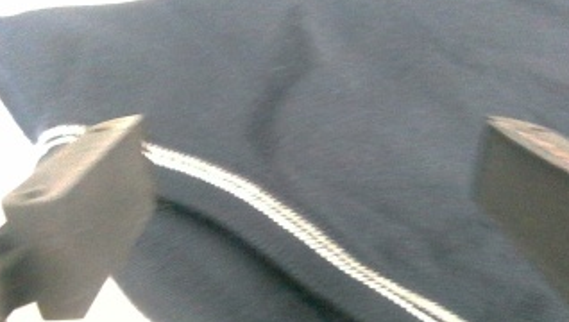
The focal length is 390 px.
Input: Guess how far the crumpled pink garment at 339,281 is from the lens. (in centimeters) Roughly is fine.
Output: I can't answer that: there isn't a crumpled pink garment in the photo.
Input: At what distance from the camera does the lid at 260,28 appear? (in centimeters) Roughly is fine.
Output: I can't see the lid here.
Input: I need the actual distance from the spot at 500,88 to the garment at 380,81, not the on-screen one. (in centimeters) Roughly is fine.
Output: around 7 cm
